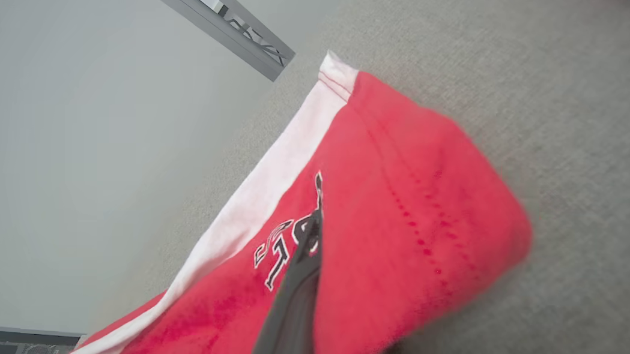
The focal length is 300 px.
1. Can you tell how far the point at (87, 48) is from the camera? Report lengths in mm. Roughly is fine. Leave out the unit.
467
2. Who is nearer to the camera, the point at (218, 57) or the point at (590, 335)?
point at (590, 335)
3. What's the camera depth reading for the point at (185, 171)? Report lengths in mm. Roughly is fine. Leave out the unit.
667
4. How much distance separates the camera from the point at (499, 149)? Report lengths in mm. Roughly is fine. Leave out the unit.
111
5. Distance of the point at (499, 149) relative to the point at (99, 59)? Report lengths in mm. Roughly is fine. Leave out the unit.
593
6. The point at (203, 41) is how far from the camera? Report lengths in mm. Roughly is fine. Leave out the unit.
501
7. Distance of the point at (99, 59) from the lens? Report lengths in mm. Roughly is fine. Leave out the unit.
482
